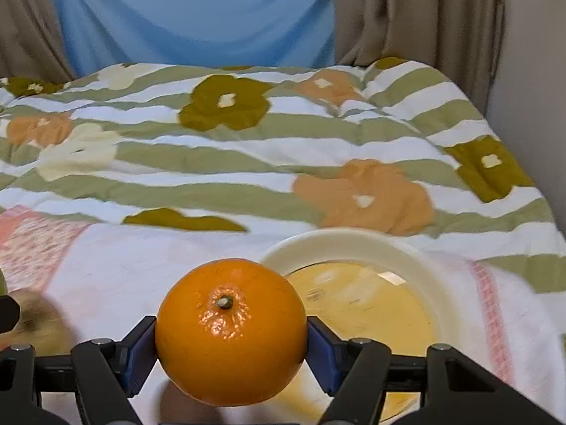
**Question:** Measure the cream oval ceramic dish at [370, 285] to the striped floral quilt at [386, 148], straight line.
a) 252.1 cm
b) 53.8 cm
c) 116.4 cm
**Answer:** b

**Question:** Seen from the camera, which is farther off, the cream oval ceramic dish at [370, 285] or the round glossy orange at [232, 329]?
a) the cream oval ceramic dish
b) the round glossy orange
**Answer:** a

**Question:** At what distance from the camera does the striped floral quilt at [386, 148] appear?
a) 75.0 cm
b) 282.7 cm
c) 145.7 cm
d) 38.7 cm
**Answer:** a

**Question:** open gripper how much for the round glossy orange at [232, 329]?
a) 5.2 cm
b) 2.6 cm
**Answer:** a

